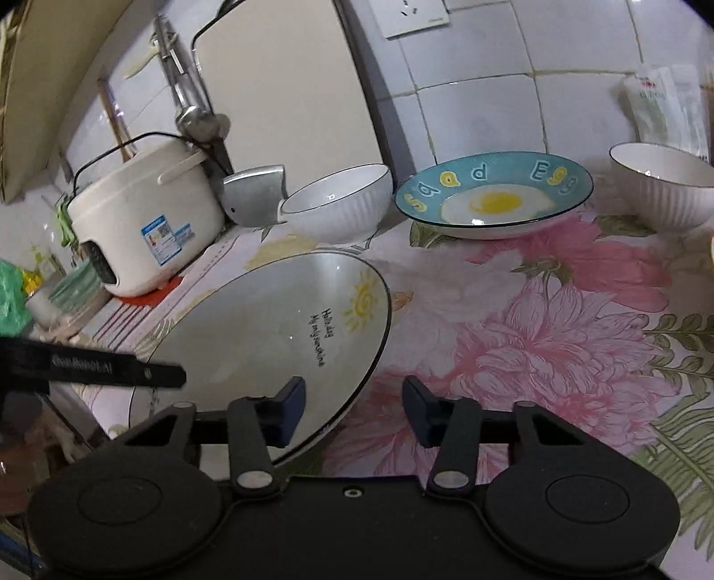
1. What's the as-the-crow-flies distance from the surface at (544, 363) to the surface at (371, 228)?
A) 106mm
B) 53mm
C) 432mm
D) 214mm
D
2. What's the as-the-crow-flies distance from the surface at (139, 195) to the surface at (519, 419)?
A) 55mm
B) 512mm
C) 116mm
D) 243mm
B
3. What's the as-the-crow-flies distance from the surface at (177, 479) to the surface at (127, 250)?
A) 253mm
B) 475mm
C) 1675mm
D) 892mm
B
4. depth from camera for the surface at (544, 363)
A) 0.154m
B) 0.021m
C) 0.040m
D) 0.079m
A
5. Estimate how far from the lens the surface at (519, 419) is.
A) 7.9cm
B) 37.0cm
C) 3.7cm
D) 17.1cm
A
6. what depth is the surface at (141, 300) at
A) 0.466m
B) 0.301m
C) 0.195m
A
